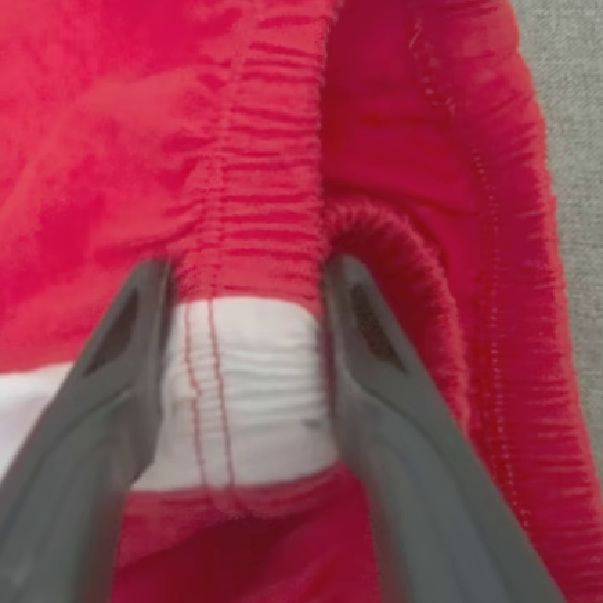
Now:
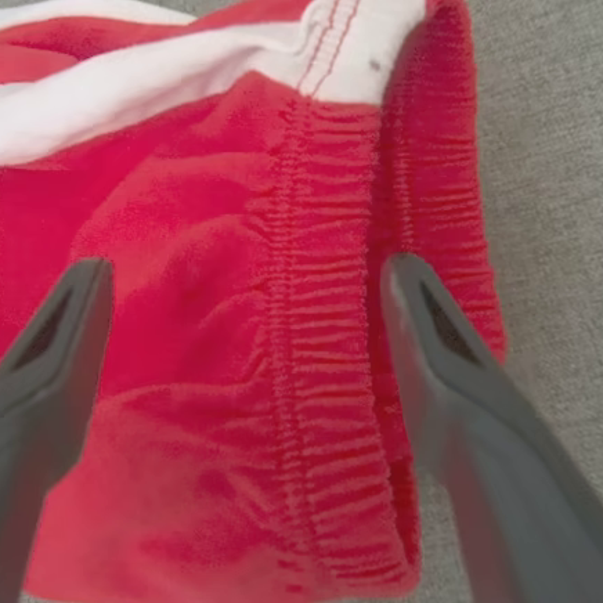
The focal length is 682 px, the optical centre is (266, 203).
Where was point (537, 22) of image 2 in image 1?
out of view
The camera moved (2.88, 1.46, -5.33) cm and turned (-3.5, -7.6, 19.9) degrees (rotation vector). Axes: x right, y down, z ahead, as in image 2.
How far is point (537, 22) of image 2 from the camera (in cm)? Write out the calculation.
Match in image 1: out of view, so can't triangulate
Estimated depth ≈ 17.4 cm
